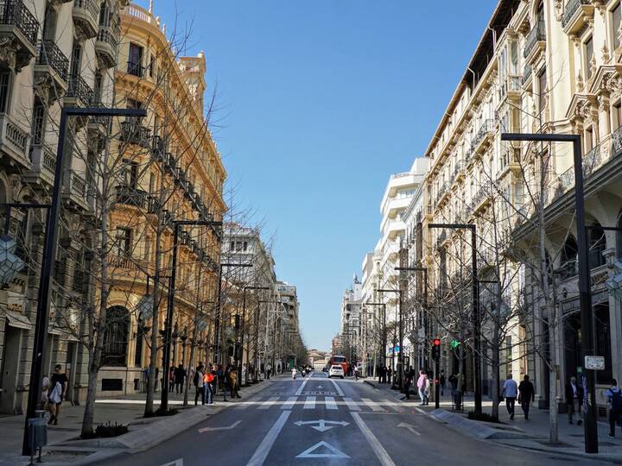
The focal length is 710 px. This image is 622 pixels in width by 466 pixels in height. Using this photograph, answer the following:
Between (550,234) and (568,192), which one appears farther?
(550,234)

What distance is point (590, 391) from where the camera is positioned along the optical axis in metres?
16.6

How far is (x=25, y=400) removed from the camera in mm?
24594

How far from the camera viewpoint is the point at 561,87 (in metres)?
31.3

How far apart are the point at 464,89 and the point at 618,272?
38.1 m

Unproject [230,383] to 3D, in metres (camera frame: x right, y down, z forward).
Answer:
(-4.39, 8.19, 38.78)

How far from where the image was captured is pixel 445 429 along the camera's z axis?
22844 mm

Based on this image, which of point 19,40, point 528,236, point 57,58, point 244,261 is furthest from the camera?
point 244,261

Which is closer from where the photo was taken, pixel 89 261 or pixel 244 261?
pixel 89 261

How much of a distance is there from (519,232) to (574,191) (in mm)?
4766

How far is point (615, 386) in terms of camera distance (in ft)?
71.3

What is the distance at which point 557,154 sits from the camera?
31641 mm

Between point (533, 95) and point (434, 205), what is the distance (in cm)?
2921

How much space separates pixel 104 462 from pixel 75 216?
16331mm

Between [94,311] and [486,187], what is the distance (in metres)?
25.5

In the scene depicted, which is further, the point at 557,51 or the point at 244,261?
the point at 244,261

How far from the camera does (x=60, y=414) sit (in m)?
24.8

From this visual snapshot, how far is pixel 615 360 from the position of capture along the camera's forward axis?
25.5 meters

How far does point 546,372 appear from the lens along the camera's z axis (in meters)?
33.5

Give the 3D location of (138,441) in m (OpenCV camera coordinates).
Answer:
(-4.14, 5.01, 17.14)

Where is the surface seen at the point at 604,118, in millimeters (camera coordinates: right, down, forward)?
(11199, -4371, 27250)

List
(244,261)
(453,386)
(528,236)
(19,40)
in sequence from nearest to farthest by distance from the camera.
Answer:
(19,40)
(528,236)
(453,386)
(244,261)

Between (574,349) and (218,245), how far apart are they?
20.3 meters
